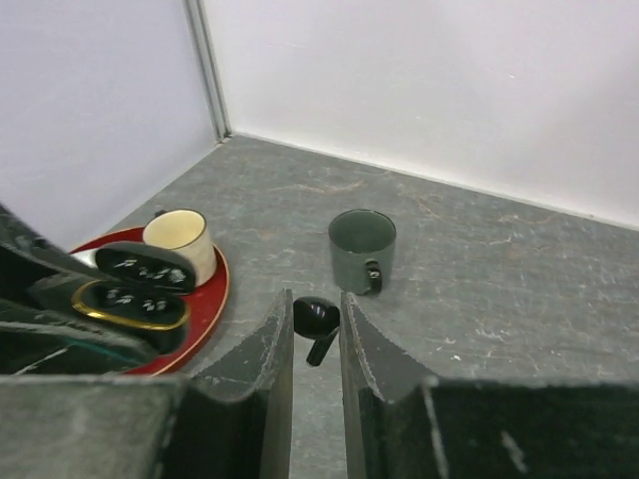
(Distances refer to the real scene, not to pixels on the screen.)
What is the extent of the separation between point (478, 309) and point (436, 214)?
0.205m

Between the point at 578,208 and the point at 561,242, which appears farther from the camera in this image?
the point at 578,208

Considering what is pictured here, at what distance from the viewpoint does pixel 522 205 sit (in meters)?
0.710

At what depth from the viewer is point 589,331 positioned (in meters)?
0.517

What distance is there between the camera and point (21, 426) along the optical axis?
3.2cm

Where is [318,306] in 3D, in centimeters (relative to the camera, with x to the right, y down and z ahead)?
(0.0, 2.4, 14.9)

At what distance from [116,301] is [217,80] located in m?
0.830

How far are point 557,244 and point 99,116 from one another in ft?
2.608

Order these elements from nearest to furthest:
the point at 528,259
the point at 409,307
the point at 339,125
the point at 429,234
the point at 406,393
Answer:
the point at 406,393
the point at 409,307
the point at 528,259
the point at 429,234
the point at 339,125

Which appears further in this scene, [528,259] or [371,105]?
[371,105]

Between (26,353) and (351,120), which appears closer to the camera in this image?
(26,353)

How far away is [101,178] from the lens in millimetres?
772

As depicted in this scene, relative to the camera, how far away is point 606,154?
2.094ft

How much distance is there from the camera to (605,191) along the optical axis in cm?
67.1

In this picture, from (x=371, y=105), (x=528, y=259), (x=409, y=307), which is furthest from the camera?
(x=371, y=105)

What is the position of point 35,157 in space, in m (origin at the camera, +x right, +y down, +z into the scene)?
(-0.450, -0.131, 0.660)

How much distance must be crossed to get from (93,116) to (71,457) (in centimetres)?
82.1

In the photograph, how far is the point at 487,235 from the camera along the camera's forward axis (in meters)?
0.661

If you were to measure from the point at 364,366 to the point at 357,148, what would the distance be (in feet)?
2.657

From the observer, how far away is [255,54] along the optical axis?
84.5 cm

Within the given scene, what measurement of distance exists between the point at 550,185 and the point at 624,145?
12.2 centimetres

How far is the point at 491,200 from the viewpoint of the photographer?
72.5cm

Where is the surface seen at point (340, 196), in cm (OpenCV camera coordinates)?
(3.8, -7.8, 76.1)
